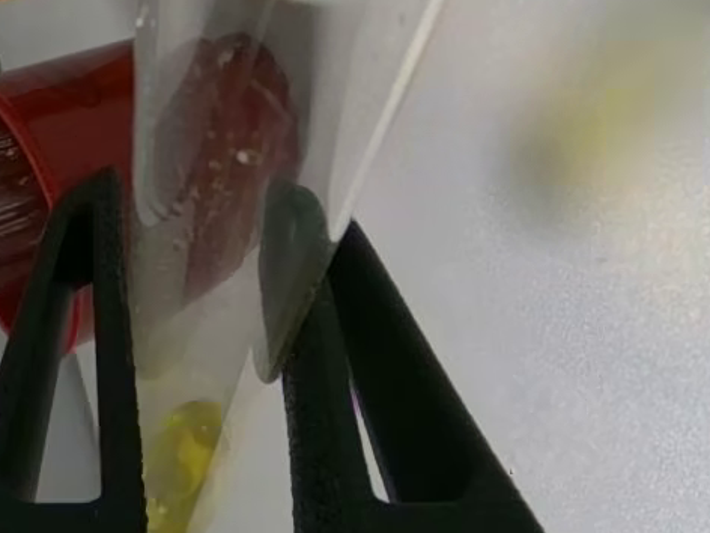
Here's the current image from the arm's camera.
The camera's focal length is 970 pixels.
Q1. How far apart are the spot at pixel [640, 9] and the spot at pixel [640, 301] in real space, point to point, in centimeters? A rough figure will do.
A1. 6

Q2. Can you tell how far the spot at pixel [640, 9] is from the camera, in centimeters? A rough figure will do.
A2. 21

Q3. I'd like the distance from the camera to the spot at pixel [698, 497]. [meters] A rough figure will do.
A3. 0.24

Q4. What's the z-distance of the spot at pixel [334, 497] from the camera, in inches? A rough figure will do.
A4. 3

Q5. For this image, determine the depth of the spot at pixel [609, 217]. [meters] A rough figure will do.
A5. 0.23

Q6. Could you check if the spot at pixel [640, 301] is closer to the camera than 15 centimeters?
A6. no

